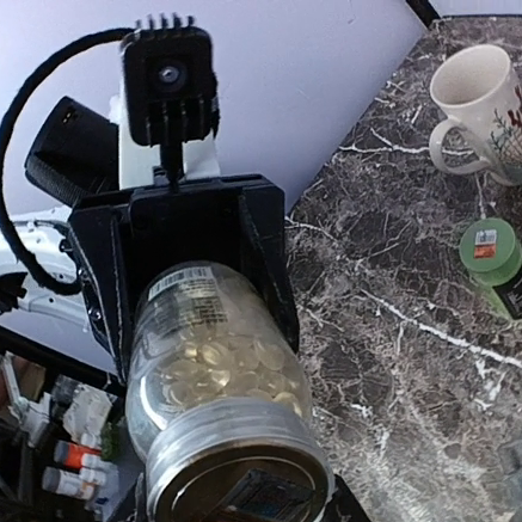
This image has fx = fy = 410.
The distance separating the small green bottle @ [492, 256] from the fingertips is 10.7 inches.
